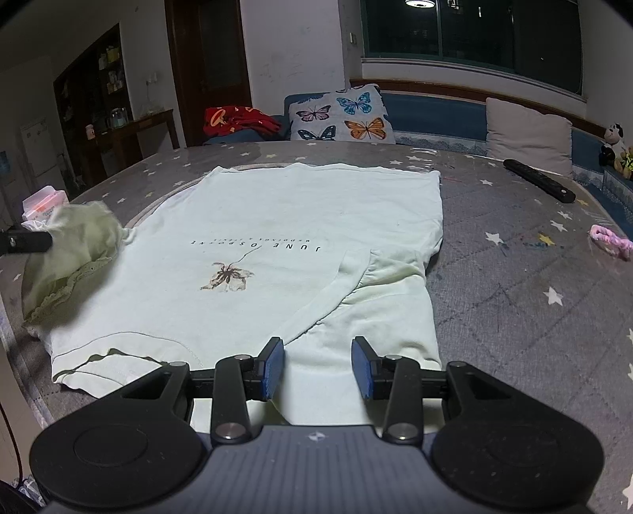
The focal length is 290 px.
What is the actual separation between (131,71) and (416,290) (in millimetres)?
3644

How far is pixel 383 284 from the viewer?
0.210 meters

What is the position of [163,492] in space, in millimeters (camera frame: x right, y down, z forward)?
(-26, 37, 34)

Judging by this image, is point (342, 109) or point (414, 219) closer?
point (414, 219)

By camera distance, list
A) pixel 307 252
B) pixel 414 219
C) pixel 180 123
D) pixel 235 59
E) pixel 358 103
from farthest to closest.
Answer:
1. pixel 180 123
2. pixel 235 59
3. pixel 358 103
4. pixel 414 219
5. pixel 307 252

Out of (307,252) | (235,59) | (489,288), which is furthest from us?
(235,59)

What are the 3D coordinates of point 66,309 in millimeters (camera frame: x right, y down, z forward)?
(-261, 38, 223)

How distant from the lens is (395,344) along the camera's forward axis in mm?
152

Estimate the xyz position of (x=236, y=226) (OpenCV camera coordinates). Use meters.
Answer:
(-0.091, -0.053, 0.324)

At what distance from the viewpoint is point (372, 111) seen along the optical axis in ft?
5.028

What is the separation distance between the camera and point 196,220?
35.6 cm

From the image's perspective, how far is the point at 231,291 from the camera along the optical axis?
230 millimetres

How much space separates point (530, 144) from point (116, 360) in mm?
1937

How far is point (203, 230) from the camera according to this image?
32.9cm

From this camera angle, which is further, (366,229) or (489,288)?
(366,229)

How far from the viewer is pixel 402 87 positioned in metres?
1.792

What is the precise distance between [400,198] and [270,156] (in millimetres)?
324

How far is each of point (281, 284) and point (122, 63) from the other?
3717mm

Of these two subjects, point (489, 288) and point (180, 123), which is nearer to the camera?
point (489, 288)

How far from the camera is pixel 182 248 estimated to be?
0.299 m

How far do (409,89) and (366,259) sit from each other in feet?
7.064

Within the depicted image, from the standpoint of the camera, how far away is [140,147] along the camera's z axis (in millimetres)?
2741

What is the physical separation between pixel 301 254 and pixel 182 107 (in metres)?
2.885
